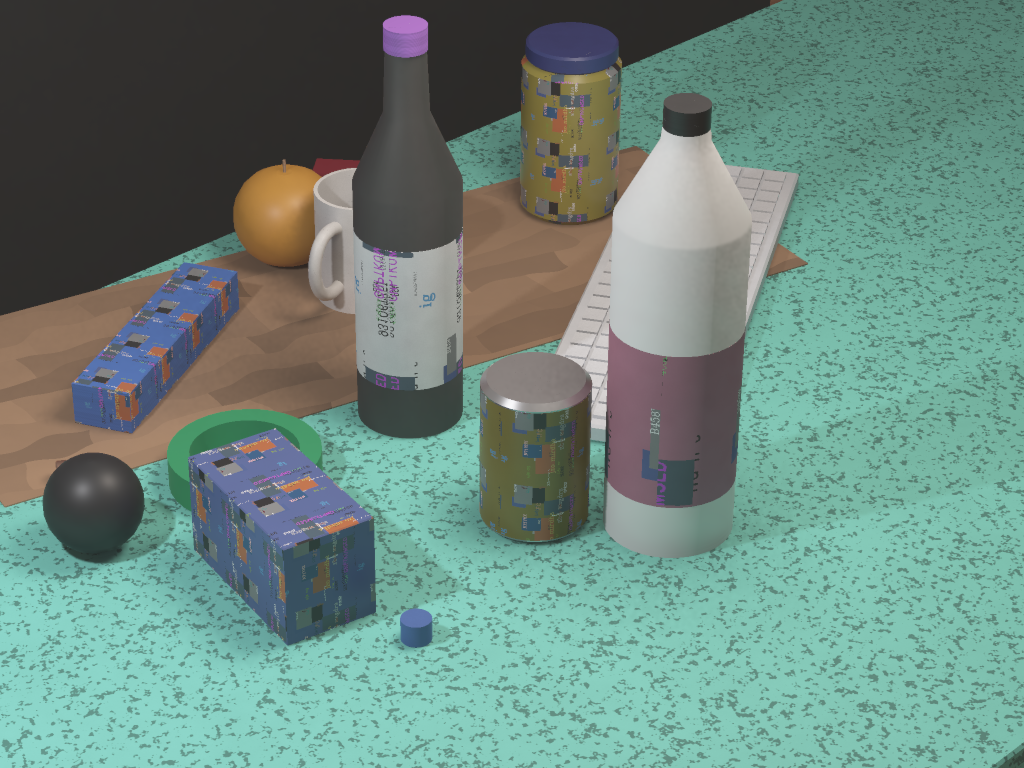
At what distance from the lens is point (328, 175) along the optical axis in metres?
2.004

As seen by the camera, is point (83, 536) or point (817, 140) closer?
point (83, 536)

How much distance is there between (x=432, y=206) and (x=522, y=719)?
0.374m

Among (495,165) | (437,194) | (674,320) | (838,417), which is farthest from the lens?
(495,165)

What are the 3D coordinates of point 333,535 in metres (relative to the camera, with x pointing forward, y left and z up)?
(1.622, 0.111, -0.094)

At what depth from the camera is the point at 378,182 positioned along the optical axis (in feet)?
5.765

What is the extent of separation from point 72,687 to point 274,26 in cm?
104.7

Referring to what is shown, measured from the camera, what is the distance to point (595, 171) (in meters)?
2.104

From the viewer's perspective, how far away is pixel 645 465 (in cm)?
169.6

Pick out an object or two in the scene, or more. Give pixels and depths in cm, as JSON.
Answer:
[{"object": "cap", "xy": [416, 628], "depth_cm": 163.4}, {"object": "can", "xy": [535, 447], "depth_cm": 169.7}]

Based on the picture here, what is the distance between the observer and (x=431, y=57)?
268.2cm

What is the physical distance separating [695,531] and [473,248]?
45.3 cm

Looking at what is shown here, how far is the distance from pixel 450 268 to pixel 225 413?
0.192 metres

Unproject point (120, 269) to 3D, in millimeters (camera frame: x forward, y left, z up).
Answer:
(2481, 373, 109)

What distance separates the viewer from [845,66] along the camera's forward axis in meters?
2.407

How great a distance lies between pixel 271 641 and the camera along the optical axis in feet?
5.402

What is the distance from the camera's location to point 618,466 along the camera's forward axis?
1.714 meters
